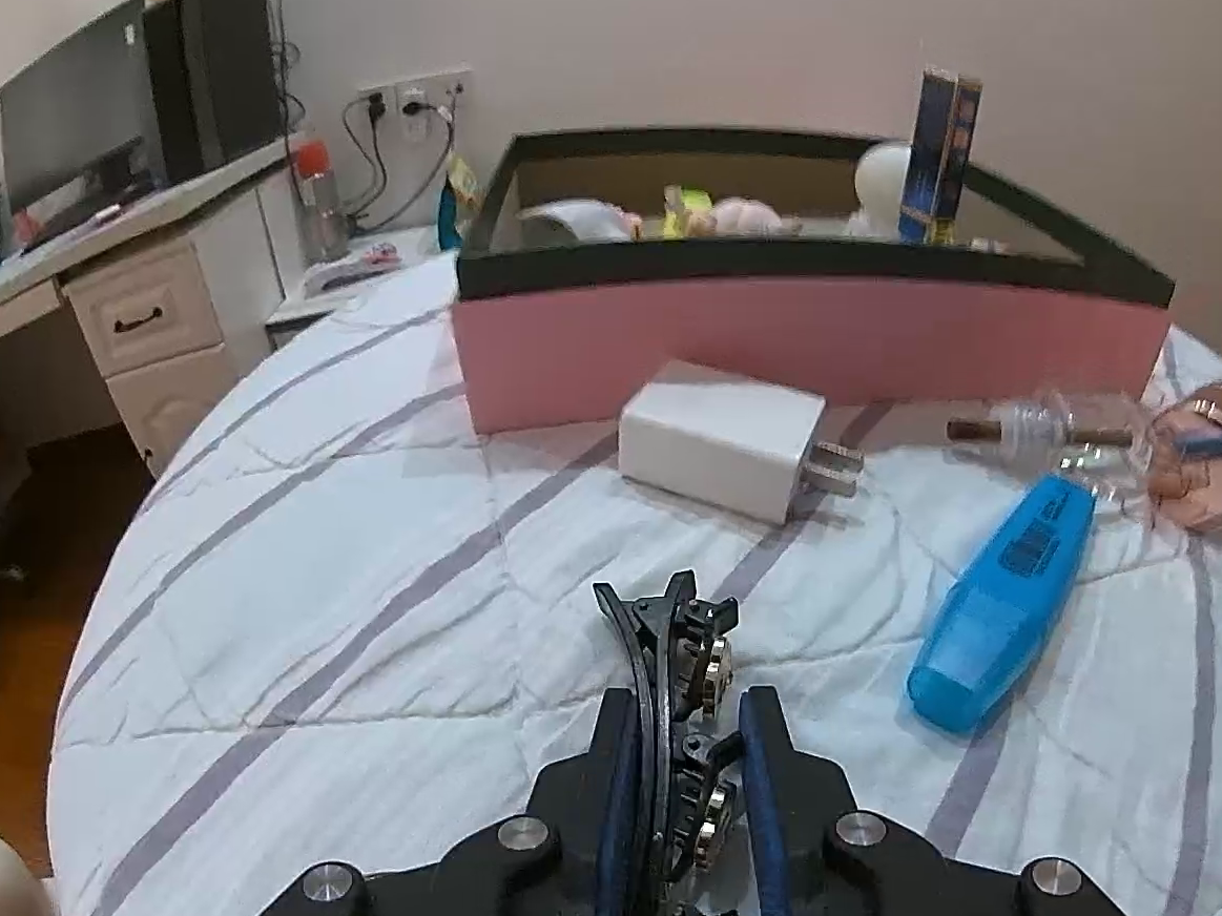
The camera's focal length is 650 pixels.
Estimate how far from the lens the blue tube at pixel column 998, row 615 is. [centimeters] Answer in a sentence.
The distance from the camera to the blue tube at pixel column 998, row 615 is 12.9 cm.
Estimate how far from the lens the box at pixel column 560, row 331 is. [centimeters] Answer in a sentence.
The distance from the camera to the box at pixel column 560, row 331 is 18.0 cm.
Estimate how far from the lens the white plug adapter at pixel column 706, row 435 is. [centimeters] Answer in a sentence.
The distance from the camera to the white plug adapter at pixel column 706, row 435 is 16.3 cm.
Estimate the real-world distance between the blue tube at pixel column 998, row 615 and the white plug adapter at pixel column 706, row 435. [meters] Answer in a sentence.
Going straight from the blue tube at pixel column 998, row 615 to the white plug adapter at pixel column 706, row 435 covers 0.083 m.
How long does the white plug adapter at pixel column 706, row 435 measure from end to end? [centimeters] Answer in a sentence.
At its longest, the white plug adapter at pixel column 706, row 435 measures roughly 6.9 cm.
